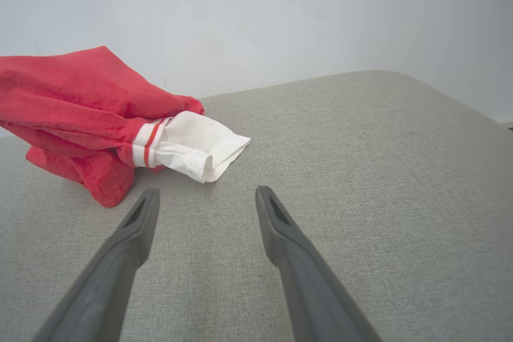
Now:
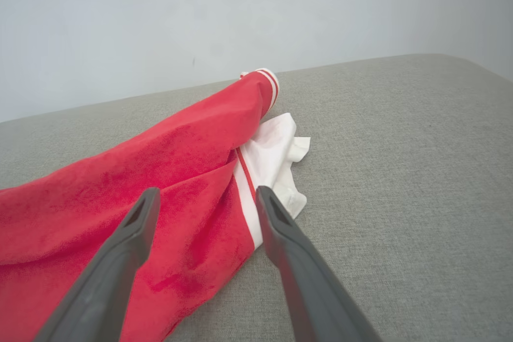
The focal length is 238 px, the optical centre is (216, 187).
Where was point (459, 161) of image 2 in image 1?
[385, 161]
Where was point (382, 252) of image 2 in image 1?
[317, 241]
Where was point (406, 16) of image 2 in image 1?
[353, 37]
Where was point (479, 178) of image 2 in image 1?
[401, 175]
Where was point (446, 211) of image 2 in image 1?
[372, 204]
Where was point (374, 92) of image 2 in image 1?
[320, 106]
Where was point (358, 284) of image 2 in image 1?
hidden
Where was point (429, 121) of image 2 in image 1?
[364, 129]
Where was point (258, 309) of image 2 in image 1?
[211, 298]
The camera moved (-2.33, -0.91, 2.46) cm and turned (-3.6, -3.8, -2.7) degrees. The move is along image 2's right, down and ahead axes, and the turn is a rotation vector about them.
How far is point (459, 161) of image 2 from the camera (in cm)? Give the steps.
Same point in image 1: (385, 161)
Lens distortion: too large to triangulate
Depth by eye: about 19.6 cm
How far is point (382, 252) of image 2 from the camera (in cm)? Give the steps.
Same point in image 1: (317, 241)
Lens distortion: small
Without the rotation = (317, 241) rotated by (3.6, 3.8, 2.7) degrees = (332, 232)
Parallax in x = 332 - 382 = -50 px
Pixels from centre = 332 - 216 = 116 px
Depth = (focal length * move right - pixels from centre * move ahead) / parallax = (238 * (-2.33) - 116 * 2.46) / (-50) = (-554.54 - 285.36) / (-50) = -839.9 / (-50) = 16.8 cm
